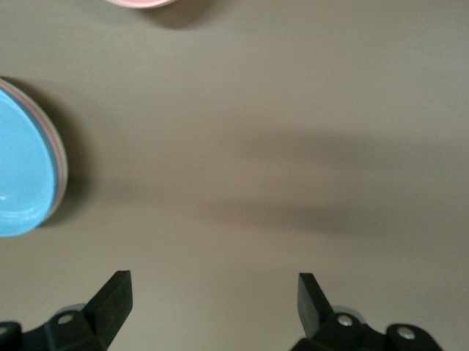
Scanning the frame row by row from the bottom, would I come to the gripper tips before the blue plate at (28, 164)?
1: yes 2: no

1

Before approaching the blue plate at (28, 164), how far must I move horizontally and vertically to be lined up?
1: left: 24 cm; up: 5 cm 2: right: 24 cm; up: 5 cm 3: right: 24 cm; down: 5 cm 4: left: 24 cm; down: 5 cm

1

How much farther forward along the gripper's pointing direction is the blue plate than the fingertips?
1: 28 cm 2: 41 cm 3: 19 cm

3

